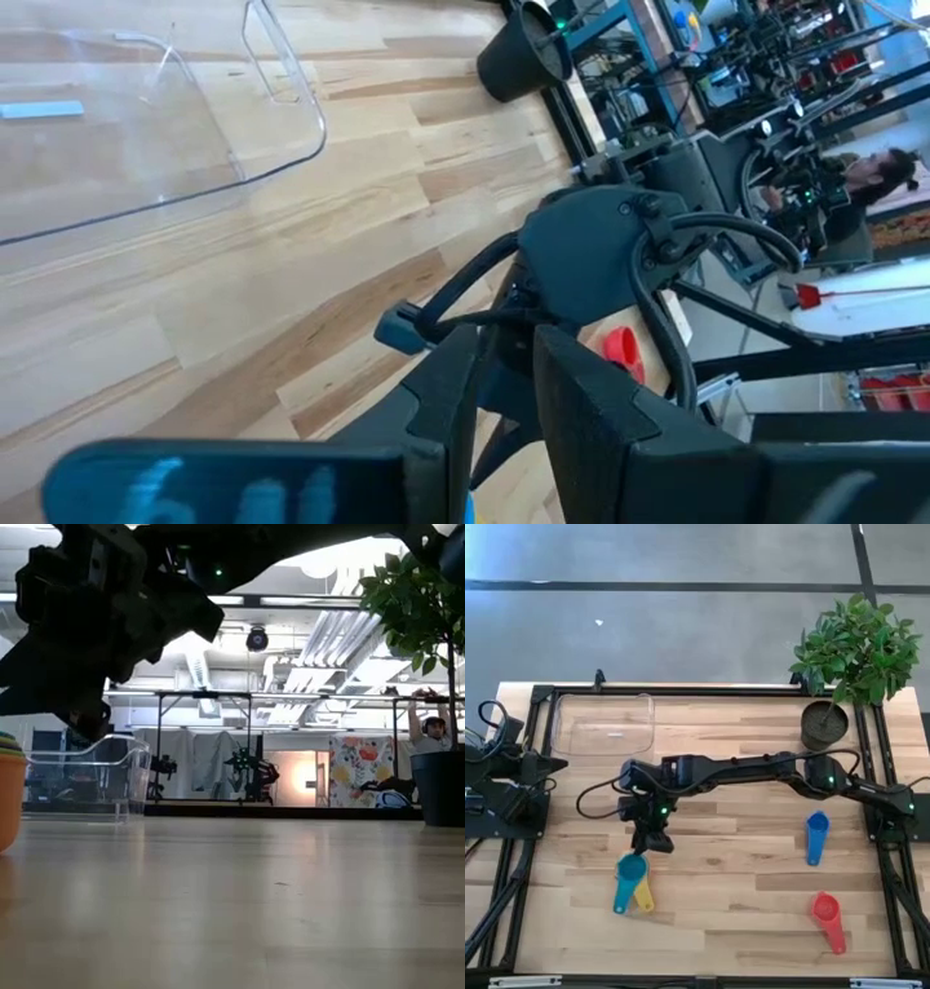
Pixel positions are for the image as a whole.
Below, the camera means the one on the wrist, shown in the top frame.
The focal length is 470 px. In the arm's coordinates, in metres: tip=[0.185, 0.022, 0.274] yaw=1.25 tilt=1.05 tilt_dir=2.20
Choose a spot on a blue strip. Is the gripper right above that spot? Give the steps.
Blue strip: at (41, 109)
Going straight down, the gripper lands at: (163, 435)
Gap right in the image ~ -0.118 m
Gap up in the image ~ 0.190 m
Image right, in the arm's axes = (cos(yaw), sin(yaw)) = (cos(1.25), sin(1.25)) = (0.315, 0.949)
Image up, in the arm's axes = (-sin(yaw), cos(yaw)) = (-0.949, 0.315)
Move = gap right * image right + gap up * image up = -0.118 * (0.315, 0.949) + 0.190 * (-0.949, 0.315) = (-0.217, -0.052) m
Goal = tip + move = (0.185, 0.022) + (-0.217, -0.052) = (-0.032, -0.030) m
Length of the move = sqrt((-0.217)**2 + (-0.052)**2) = 0.223 m
Lined up (within 0.02 m)? 0.223 >= 0.02, so no
